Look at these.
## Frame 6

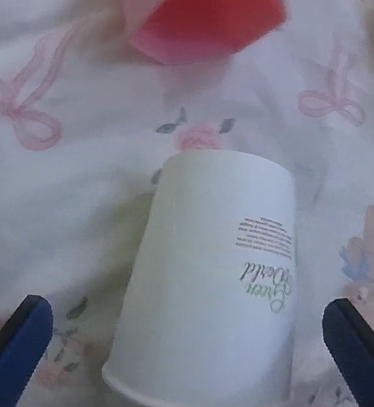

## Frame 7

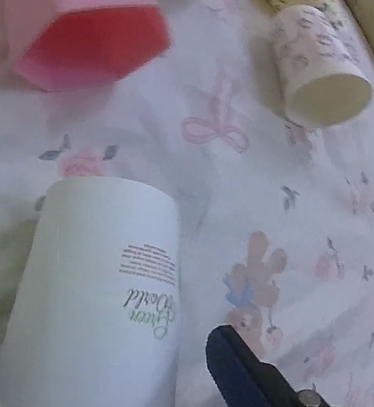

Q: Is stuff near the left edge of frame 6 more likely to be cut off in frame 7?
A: yes
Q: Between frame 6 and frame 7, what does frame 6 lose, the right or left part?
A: right
